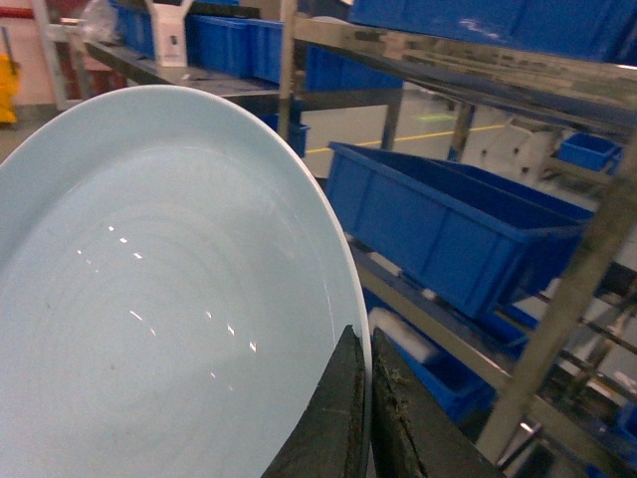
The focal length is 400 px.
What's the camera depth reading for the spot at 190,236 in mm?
137 millimetres or so.

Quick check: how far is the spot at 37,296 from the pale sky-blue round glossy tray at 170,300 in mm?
Close to 55 millimetres.

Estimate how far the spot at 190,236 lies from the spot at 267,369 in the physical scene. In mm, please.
53 millimetres

